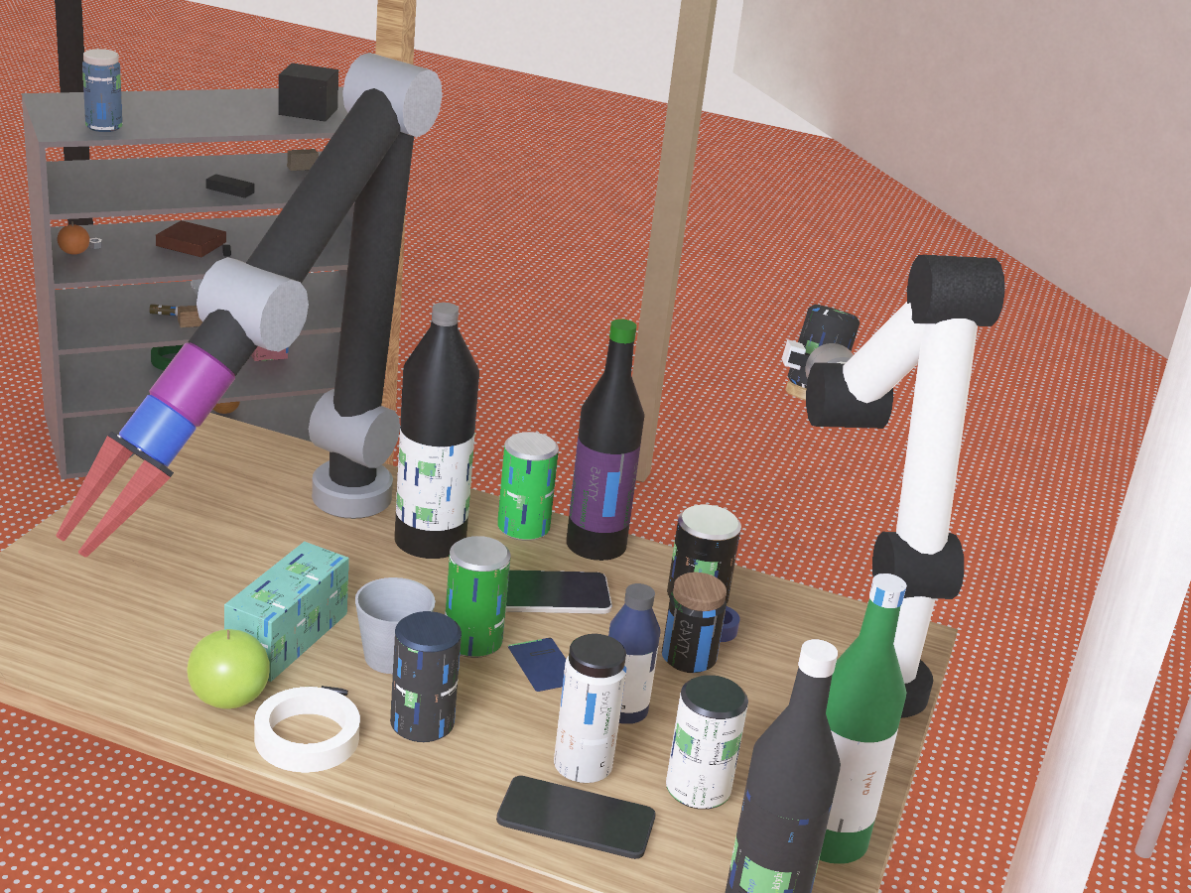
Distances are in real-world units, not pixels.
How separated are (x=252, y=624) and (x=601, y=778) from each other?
15.61 inches

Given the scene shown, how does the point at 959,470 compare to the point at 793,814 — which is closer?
the point at 793,814

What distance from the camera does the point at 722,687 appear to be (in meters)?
1.560

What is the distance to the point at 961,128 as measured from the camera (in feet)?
17.363

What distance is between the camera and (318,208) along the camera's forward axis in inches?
66.05

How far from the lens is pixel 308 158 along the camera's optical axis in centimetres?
344.0

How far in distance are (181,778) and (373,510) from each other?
89.4 cm

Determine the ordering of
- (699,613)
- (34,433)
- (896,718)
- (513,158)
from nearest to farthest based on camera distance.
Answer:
1. (896,718)
2. (699,613)
3. (34,433)
4. (513,158)

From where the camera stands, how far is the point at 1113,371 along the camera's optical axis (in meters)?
4.429

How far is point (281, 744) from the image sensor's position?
61.65 inches

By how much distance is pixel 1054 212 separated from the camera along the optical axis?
16.125 ft

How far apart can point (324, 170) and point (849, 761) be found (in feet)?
2.683

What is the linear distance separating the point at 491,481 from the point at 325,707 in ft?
6.321

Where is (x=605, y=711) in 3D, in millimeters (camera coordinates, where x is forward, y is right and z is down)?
(1552, 10, 258)

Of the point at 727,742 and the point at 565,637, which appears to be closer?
the point at 727,742

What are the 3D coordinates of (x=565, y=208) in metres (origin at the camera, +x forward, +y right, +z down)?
(5.075, -0.096, -0.755)

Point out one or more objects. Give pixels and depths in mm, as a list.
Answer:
- phone (577,817): 1544 mm

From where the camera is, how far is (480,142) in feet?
18.202
